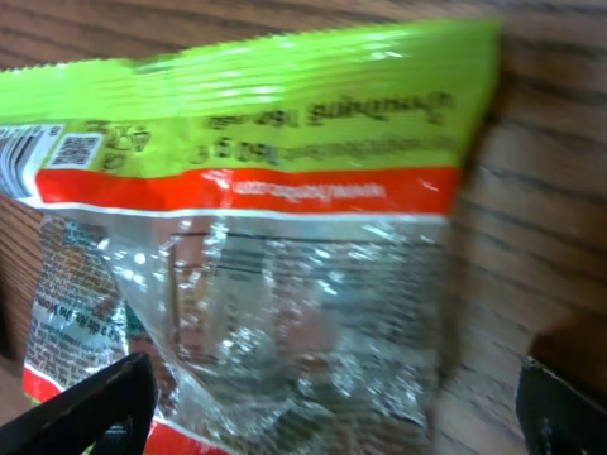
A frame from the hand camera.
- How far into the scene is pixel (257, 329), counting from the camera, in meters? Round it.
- Estimated at 0.09m.
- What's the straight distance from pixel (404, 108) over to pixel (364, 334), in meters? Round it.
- 0.04m
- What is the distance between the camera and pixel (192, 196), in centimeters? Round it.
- I'd say 9cm.
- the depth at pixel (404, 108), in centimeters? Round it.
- The depth is 7cm.
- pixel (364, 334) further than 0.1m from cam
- no
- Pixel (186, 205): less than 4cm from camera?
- no
